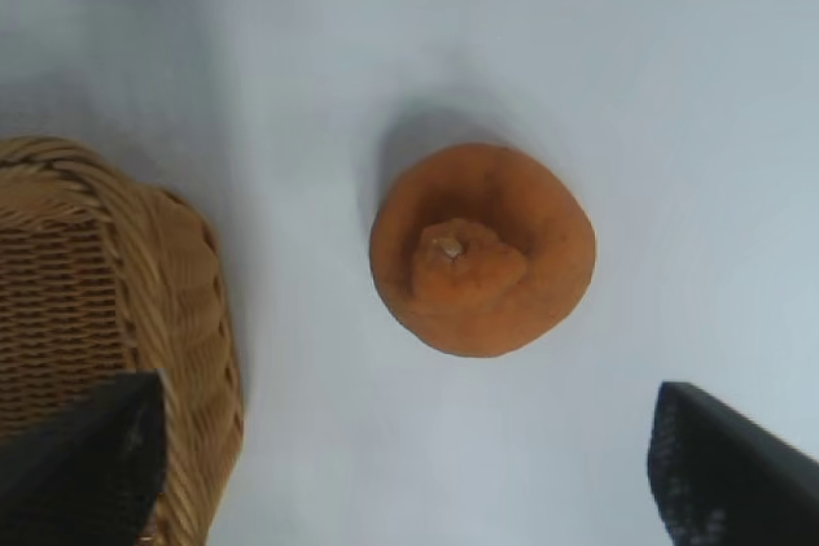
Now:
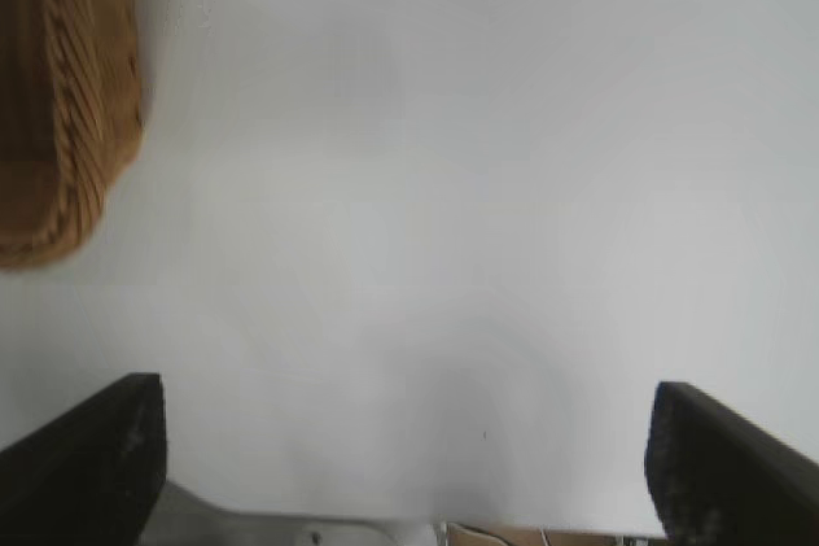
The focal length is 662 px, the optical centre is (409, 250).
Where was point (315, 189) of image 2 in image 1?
[420, 454]
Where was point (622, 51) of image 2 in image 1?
[764, 303]
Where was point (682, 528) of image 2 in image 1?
on the gripper
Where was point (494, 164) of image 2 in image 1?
[618, 428]
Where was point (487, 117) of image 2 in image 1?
[606, 378]
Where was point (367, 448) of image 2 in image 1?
out of view
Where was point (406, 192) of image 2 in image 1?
[519, 457]
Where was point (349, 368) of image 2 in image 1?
out of view
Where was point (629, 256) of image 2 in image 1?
out of view
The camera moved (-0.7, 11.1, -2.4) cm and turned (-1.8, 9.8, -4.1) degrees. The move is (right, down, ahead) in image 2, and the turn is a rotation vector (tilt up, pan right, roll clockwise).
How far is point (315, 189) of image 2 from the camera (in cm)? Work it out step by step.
Match in image 1: (420, 454)
Lens distortion: small
Corrected for the turn = (420, 454) rotated by (1.8, -9.8, 4.1) degrees = (292, 430)
Parallax in y = 430 - 189 = 241 px
Pixels from centre = 430 - 250 = 180 px
Depth = (focal length * move down - pixels from centre * move ahead) / parallax = (662 * 11.1 - 180 * (-2.4)) / 241 = (7348.2 - (-432)) / 241 = 7780.2 / 241 = 32.3 cm
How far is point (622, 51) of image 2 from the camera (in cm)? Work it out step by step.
Match in image 1: (764, 303)
Lens distortion: small
Corrected for the turn = (764, 303) rotated by (1.8, -9.8, 4.1) degrees = (625, 299)
Parallax in y = 299 - 51 = 248 px
Pixels from centre = 299 - 250 = 49 px
Depth = (focal length * move down - pixels from centre * move ahead) / parallax = (662 * 11.1 - 49 * (-2.4)) / 248 = (7348.2 - (-117.6)) / 248 = 7465.8 / 248 = 30.1 cm
